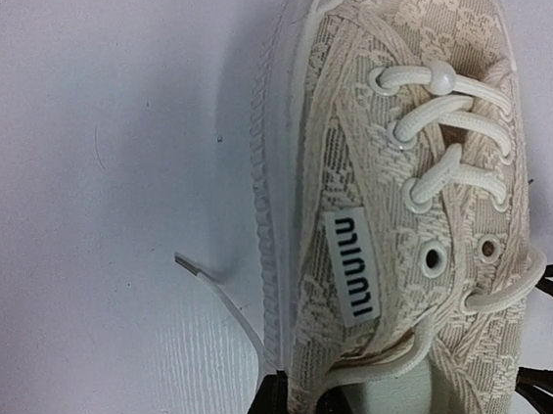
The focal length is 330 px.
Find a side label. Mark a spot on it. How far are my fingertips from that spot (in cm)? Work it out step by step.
Where the fingertips would meet: pixel (304, 384), depth: about 9.4 cm
Side label: pixel (353, 266), depth: about 7.4 cm
Forward = object depth - fingertip depth = 7.4 - 9.4 = -2.0 cm
Right of the fingertips: about 1.1 cm
Down from the fingertips: about -4.0 cm
Straight-line distance = sqrt(forward^2 + right^2 + down^2) = sqrt((-2.0)^2 + 1.1^2 + (-4.0)^2) = 4.6 cm
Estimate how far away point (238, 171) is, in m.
0.23
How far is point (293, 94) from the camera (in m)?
0.08
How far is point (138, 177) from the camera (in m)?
0.21
